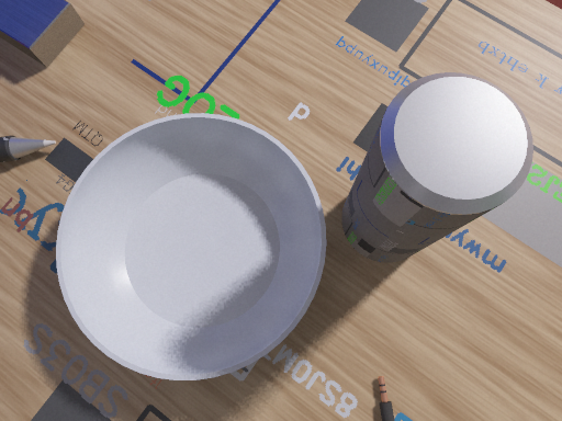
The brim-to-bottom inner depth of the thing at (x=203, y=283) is 0.033 m.
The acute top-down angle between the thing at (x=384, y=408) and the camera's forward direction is 3 degrees.
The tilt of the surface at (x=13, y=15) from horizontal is 0 degrees.
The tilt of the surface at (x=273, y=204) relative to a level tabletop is 34 degrees.
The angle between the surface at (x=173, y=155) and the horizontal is 43 degrees.
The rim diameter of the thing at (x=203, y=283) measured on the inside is 0.141 m.
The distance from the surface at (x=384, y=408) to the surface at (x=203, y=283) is 0.124 m.
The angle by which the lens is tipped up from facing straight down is 14 degrees.
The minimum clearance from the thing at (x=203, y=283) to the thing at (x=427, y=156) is 0.014 m.
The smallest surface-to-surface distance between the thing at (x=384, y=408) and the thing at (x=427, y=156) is 0.064 m.
